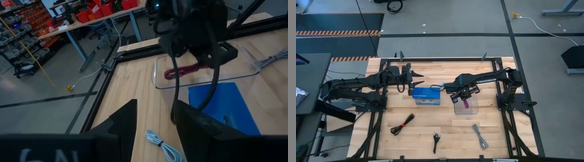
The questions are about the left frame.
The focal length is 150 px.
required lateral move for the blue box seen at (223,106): right
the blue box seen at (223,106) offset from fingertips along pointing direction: 64 millimeters
